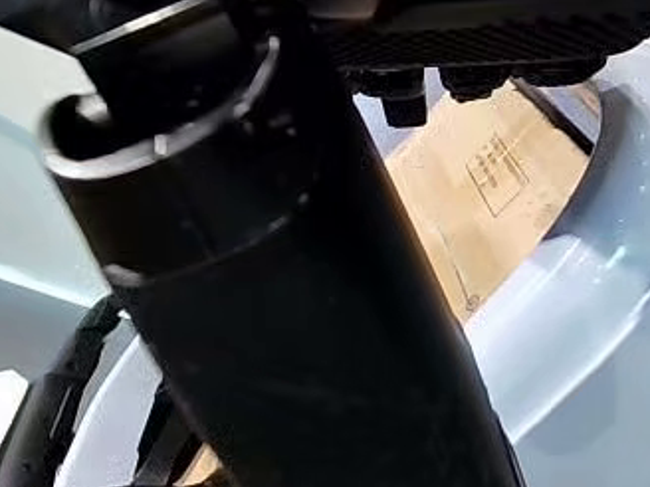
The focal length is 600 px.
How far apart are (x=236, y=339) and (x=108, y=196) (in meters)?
0.020

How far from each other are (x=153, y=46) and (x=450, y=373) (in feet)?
0.166

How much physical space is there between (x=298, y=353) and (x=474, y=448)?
0.029m

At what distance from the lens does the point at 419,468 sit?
7.8cm

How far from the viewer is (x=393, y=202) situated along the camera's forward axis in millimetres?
71

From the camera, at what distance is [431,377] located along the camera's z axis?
7.4 cm

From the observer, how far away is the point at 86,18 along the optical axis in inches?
2.58

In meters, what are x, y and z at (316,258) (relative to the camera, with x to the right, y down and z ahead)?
(-0.001, 0.002, 0.066)

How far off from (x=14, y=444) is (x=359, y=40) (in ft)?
1.072

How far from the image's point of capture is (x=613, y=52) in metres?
0.070

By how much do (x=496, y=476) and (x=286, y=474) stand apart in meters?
0.029

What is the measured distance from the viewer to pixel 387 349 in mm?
71

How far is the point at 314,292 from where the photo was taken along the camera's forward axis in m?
0.067

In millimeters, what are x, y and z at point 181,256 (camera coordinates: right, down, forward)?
(-14, 1, 65)

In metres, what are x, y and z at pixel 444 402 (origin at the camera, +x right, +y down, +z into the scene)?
(0.016, 0.020, 0.076)

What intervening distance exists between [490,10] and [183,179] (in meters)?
0.037

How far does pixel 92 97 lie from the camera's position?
0.067m

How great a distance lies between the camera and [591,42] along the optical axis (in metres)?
0.068
